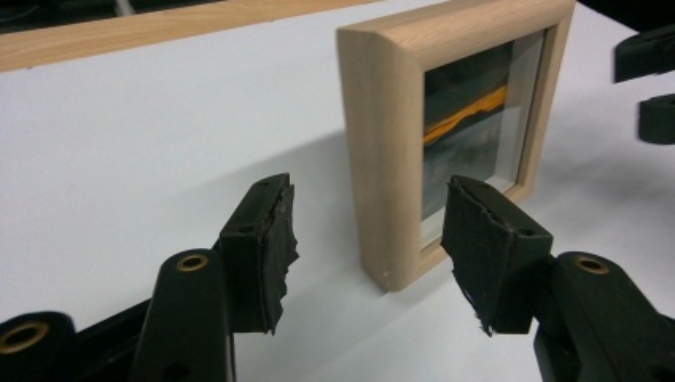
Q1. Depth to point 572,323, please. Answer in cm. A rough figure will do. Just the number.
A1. 6

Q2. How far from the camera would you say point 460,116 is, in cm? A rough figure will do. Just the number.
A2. 16

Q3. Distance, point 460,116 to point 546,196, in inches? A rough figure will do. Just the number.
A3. 5

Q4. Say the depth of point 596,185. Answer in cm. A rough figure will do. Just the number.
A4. 25

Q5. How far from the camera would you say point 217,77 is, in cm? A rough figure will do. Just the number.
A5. 28

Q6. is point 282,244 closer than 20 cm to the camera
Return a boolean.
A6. true

